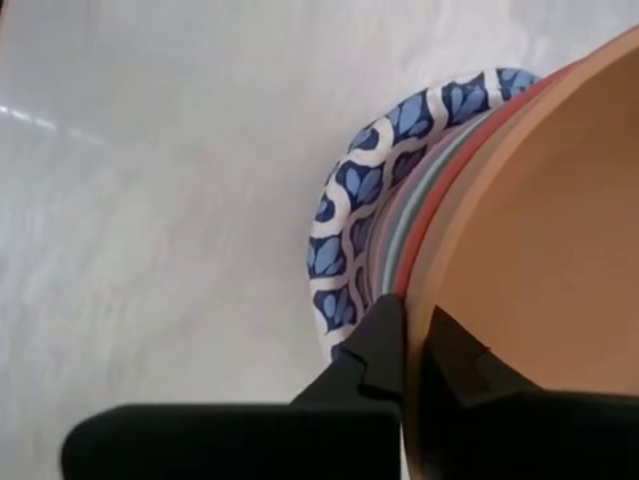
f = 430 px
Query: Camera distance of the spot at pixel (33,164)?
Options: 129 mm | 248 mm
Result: 248 mm
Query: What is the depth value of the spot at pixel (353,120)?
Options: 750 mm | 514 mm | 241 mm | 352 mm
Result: 241 mm
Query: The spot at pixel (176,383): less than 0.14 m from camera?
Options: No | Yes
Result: No
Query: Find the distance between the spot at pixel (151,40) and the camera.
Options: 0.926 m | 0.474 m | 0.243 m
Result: 0.243 m
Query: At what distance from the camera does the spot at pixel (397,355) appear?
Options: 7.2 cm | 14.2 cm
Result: 7.2 cm
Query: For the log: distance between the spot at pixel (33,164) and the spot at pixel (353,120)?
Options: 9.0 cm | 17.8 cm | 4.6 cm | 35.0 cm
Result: 17.8 cm
